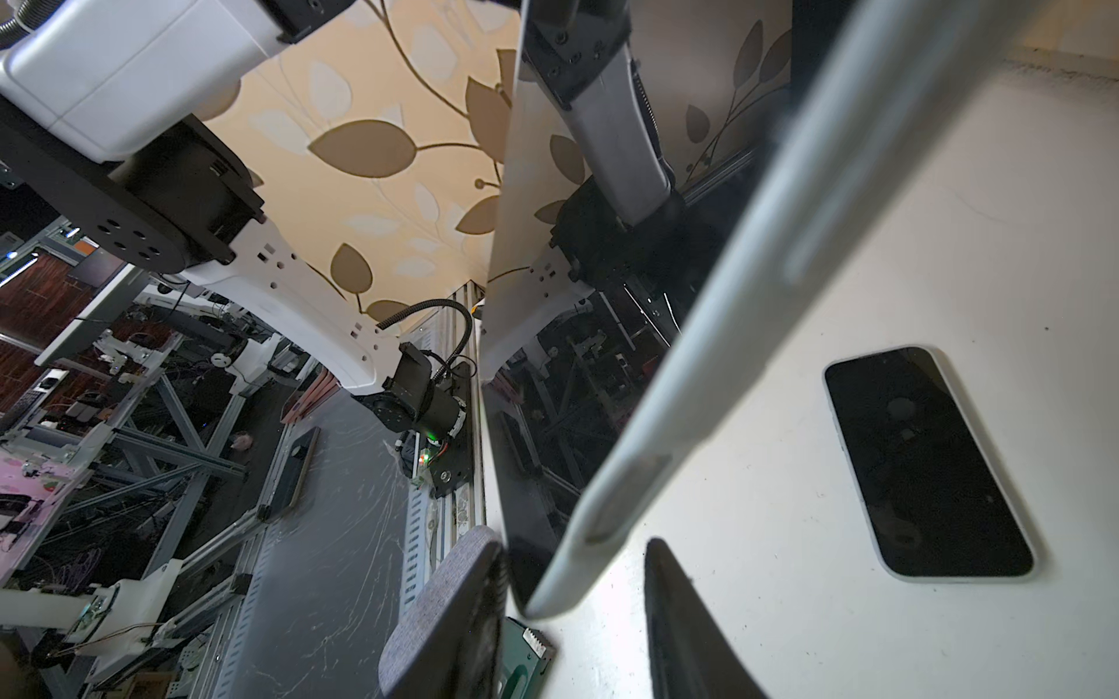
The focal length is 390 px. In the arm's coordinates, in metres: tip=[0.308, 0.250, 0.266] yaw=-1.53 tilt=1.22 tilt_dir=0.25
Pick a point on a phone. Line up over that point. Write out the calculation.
Phone: pixel (946, 530)
Spot straight below the gripper: (761, 643)
Gap right in the picture ≈ 0.125 m
Gap up in the picture ≈ 0.047 m
Picture right, in the arm's axes = (cos(yaw), sin(yaw)) = (cos(-1.53), sin(-1.53)) = (0.041, -0.999)
Picture up, in the arm's axes = (-sin(yaw), cos(yaw)) = (0.999, 0.041)
Move = gap right × picture right + gap up × picture up = 0.125 × (0.041, -0.999) + 0.047 × (0.999, 0.041) = (0.052, -0.123) m
Target = tip + move = (0.308, 0.250) + (0.052, -0.123) = (0.360, 0.127) m
Length of the move = √(0.052² + (-0.123)²) = 0.134 m
Lined up already (within 0.02 m)? 0.134 ≥ 0.02, so no
